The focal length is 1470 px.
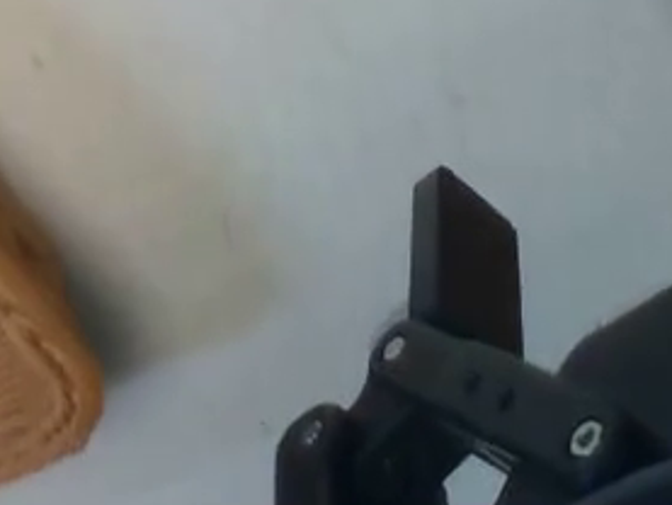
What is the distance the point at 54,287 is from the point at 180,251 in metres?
0.049

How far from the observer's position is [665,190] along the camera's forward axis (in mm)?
496

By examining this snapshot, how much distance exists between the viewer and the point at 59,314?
484 millimetres

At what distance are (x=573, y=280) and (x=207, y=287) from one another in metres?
0.134

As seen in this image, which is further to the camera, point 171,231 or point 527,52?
point 171,231

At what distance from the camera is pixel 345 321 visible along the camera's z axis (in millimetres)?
550

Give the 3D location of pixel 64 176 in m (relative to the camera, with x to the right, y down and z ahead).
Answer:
(-0.093, -0.026, 0.525)

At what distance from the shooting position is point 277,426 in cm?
58.8

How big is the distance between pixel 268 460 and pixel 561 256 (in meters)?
0.158

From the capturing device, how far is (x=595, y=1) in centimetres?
45.6

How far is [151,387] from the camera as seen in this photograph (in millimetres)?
583

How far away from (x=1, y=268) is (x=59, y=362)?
3.8cm

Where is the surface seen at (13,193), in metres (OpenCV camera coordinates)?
(-0.111, -0.021, 0.532)

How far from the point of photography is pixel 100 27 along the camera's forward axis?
487 mm

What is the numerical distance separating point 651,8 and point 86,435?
0.233 meters

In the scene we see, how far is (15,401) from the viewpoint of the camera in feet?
1.731

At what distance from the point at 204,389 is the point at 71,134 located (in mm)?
120

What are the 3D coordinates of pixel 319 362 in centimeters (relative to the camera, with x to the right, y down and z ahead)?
(-0.6, 4.2, 56.4)

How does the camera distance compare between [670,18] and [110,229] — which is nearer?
[670,18]

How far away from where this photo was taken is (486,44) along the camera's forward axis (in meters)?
0.471
